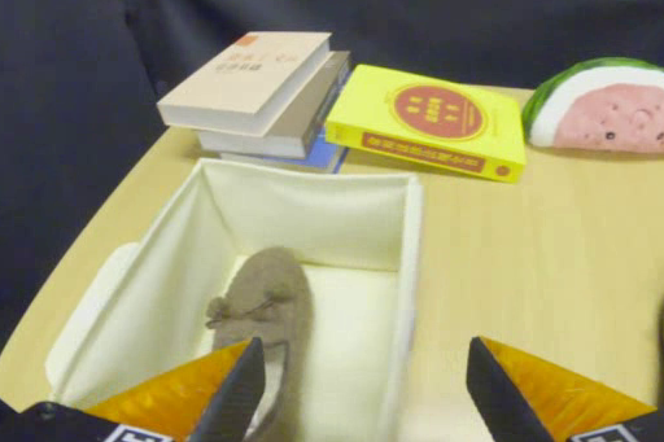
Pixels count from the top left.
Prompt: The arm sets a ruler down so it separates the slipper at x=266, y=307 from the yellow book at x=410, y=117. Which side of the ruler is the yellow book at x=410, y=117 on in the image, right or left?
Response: right

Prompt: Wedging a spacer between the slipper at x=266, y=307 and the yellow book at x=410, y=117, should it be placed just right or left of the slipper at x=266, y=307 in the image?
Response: right

